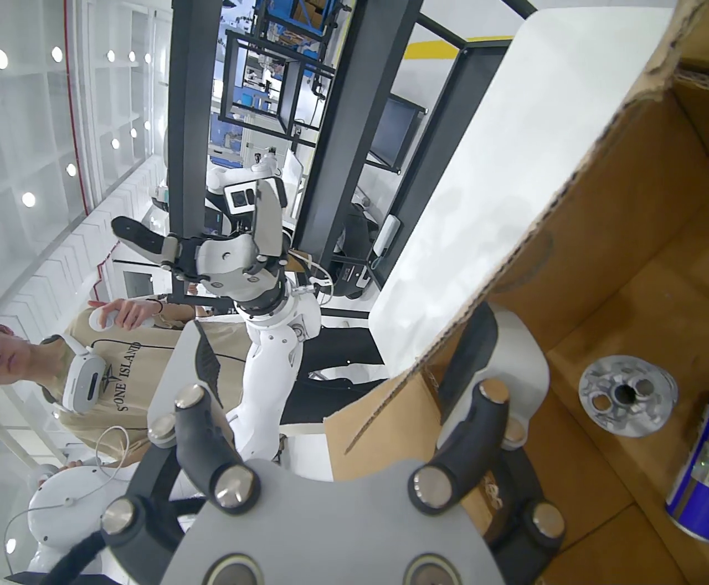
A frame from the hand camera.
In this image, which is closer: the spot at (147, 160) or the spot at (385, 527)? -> The spot at (385, 527)
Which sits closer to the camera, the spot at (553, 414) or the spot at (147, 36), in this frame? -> The spot at (553, 414)
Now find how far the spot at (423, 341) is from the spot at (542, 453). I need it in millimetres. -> 287 millimeters
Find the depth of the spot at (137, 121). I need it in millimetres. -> 4163 millimeters
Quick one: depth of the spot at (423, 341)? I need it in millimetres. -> 487 millimeters
